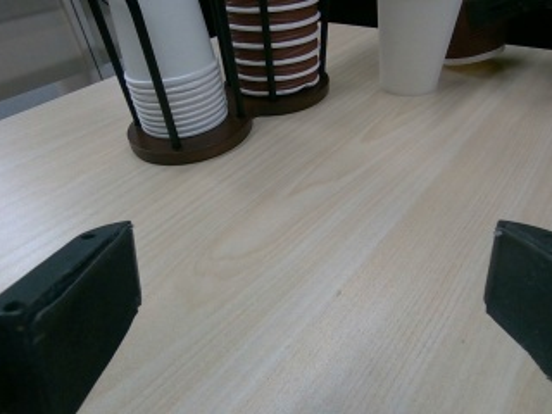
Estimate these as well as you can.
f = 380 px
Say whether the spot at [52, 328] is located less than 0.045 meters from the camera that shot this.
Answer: Nope
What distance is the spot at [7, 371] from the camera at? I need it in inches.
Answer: Close to 2.2 inches.
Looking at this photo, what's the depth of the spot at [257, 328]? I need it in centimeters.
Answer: Roughly 17.5 centimeters.
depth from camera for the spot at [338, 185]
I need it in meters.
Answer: Approximately 0.253 meters.
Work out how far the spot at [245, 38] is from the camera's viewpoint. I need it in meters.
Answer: Looks like 0.314 meters.
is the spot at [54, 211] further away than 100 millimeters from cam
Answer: Yep
